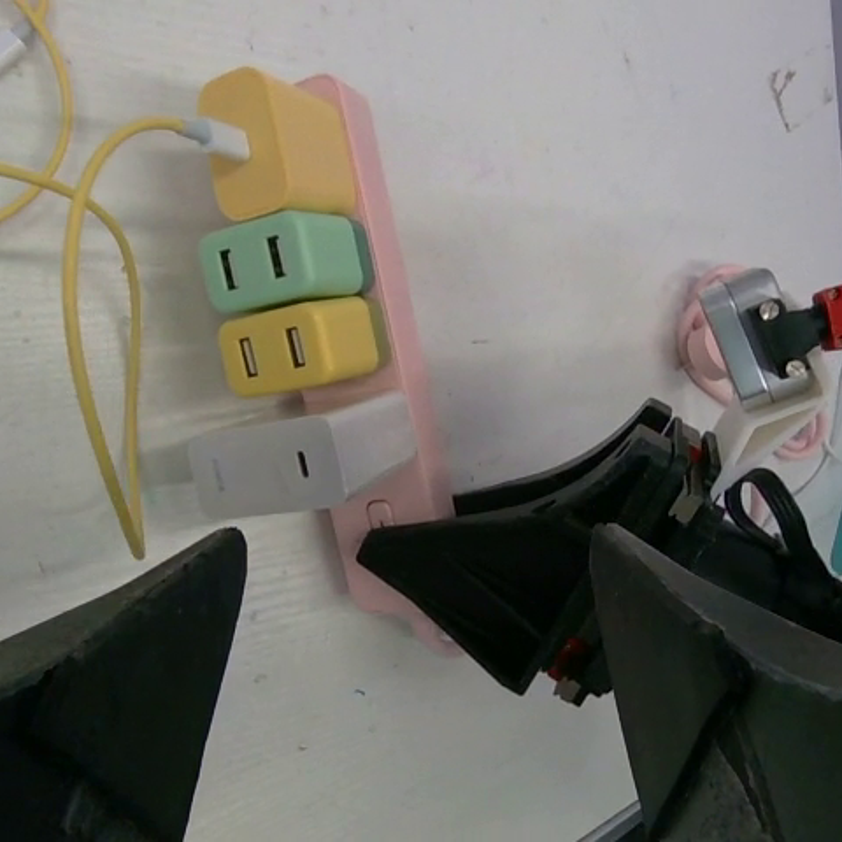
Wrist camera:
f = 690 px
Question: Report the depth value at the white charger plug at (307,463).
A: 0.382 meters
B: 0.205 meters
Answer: B

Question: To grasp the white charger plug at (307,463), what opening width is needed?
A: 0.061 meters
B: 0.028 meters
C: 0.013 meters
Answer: B

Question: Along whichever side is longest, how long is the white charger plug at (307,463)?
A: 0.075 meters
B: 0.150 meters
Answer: A

